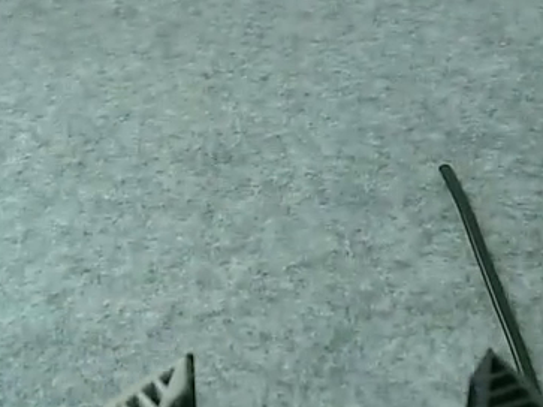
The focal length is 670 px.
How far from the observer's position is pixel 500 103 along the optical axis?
33.2 cm

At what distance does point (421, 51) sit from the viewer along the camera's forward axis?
1.208 feet

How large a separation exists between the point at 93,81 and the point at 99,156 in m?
0.068

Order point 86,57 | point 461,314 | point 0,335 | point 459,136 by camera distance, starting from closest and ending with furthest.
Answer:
1. point 461,314
2. point 0,335
3. point 459,136
4. point 86,57

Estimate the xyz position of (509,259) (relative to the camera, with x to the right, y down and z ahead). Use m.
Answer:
(0.096, 0.023, 0.272)

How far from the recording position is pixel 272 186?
322mm

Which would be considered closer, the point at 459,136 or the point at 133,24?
the point at 459,136

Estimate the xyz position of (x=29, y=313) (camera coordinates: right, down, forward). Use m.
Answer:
(-0.108, 0.049, 0.297)

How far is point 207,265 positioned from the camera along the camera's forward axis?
29.7cm

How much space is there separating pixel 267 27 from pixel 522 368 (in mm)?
255

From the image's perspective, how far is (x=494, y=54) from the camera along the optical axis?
35.7 cm

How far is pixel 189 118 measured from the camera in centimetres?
36.7

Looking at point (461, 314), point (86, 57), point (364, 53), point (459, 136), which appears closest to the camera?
point (461, 314)

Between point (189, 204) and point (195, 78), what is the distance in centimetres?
9.7

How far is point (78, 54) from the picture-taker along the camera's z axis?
16.87 inches

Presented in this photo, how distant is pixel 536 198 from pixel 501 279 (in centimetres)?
4.5

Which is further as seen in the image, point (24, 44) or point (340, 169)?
point (24, 44)

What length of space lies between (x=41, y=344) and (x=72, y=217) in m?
0.071

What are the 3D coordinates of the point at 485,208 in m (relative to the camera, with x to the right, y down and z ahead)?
(0.092, 0.002, 0.291)

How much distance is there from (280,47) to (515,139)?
0.481 ft

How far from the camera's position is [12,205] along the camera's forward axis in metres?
0.346

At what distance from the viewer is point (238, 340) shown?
0.879ft

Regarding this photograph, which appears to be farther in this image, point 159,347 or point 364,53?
point 364,53
